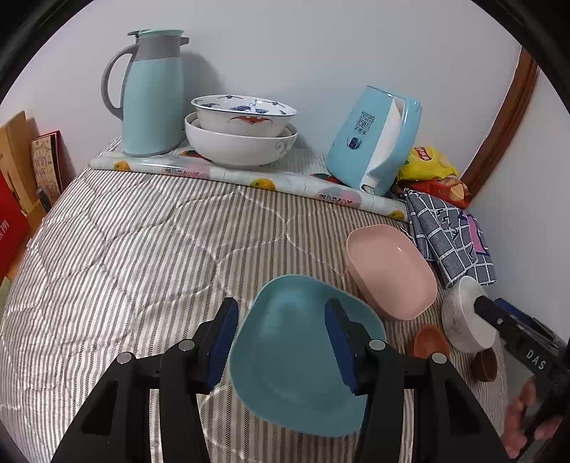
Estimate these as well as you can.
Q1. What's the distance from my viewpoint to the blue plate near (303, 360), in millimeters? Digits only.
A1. 186

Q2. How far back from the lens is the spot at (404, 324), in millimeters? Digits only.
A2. 241

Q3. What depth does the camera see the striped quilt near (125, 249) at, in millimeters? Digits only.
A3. 211

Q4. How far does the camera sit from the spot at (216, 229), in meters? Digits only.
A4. 0.264

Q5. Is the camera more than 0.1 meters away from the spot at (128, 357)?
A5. No.

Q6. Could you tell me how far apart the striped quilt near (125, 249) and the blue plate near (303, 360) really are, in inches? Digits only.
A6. 9.1

